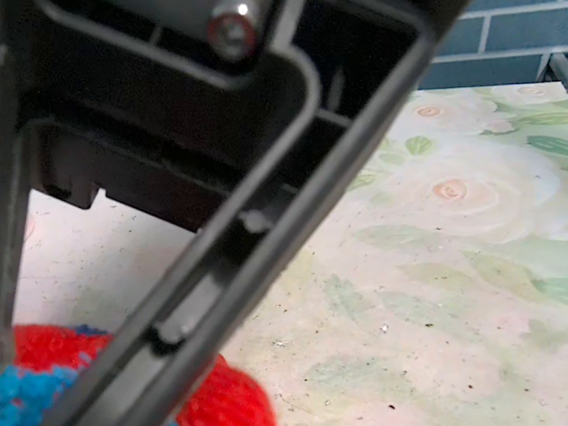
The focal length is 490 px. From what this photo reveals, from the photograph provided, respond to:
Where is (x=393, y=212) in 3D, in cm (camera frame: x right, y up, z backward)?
(7.5, -0.3, -38.4)

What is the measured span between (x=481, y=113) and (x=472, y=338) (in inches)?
11.57

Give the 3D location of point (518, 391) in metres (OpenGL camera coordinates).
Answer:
(0.107, -0.080, -0.250)

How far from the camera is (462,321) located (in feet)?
0.950

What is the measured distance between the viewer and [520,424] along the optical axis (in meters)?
0.234

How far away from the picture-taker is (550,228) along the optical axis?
0.363 meters

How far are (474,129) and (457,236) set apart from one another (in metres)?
0.167

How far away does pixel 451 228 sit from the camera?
1.197 feet

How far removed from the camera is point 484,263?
1.093 feet

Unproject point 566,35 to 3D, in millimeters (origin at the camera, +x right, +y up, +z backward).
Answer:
(278, 163, -613)

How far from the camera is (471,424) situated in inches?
9.20

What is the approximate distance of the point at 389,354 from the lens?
26.9cm

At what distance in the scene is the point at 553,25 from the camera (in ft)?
1.993

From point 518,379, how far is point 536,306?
5.7 centimetres

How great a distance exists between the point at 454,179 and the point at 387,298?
0.150m

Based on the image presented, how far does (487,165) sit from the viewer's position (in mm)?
436
